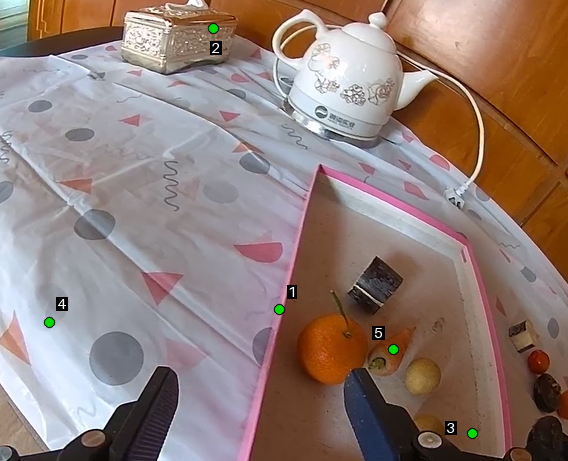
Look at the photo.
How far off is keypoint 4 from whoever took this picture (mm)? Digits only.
151

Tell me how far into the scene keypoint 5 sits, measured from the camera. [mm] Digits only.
190

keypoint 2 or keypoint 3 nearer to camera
keypoint 3

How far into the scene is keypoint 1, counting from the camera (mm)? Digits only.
173

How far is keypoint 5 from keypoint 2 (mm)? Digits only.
529

